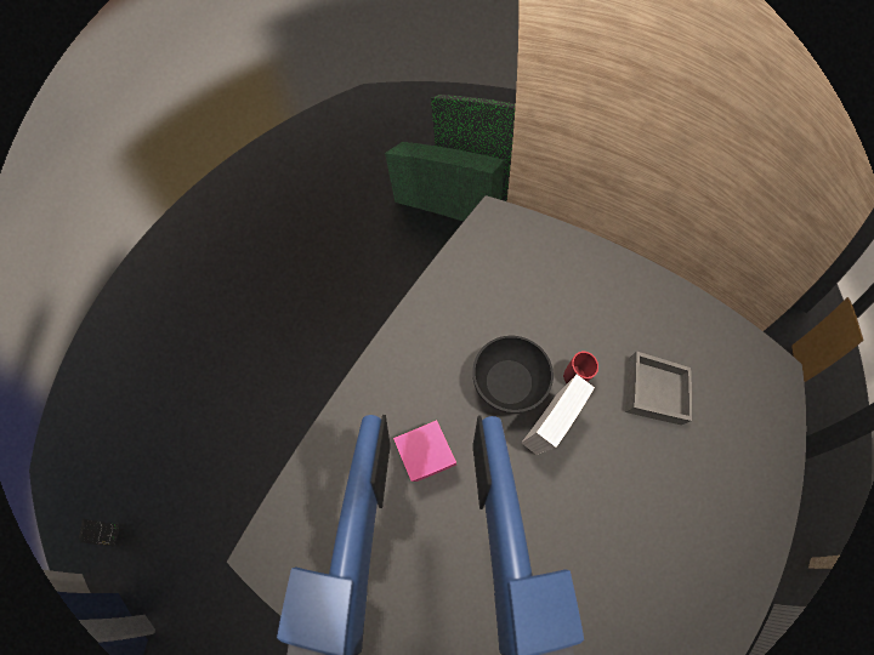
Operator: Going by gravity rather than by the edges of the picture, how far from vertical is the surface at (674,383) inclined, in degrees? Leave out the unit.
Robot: 90
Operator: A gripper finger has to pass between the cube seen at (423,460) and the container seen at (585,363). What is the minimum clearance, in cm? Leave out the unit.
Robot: 15
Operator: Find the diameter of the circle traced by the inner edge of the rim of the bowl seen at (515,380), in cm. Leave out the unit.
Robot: 8
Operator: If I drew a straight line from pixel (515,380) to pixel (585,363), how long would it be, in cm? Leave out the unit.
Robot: 8
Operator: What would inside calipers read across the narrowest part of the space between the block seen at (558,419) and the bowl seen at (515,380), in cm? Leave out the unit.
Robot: 1
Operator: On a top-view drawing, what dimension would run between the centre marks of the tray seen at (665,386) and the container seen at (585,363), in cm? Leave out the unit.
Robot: 12
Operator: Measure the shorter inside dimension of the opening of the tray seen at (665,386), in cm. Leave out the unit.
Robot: 6
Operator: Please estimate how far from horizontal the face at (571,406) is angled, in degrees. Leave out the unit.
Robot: 0
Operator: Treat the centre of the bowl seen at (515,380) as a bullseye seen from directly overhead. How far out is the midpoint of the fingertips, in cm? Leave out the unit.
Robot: 11
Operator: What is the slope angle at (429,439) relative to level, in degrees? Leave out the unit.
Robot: 0
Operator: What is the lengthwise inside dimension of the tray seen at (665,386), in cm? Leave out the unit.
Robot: 8
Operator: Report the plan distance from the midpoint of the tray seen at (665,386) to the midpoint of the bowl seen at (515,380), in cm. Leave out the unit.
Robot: 20
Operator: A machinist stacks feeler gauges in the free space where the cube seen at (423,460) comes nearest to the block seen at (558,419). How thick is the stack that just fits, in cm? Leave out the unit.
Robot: 7
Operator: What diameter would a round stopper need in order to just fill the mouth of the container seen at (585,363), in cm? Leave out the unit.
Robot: 3
